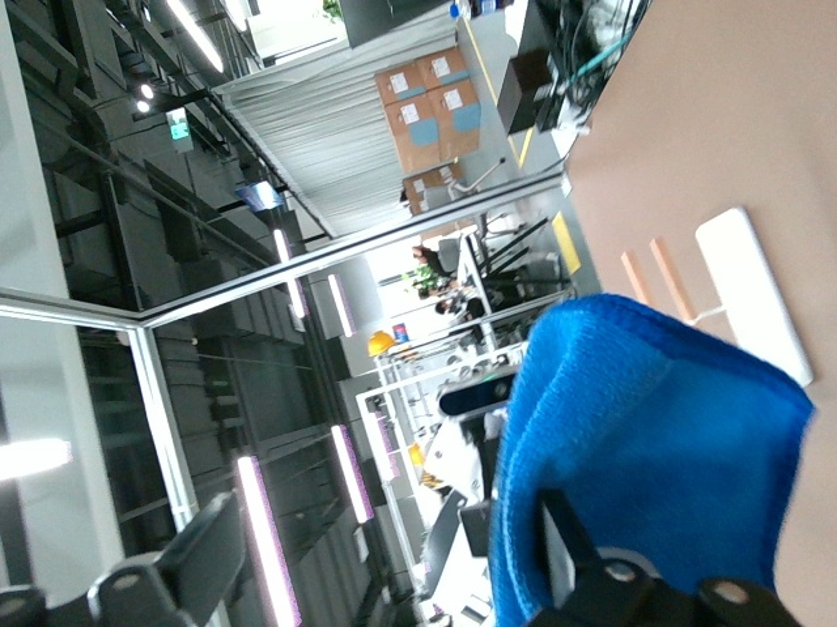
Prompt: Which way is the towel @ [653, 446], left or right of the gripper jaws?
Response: right

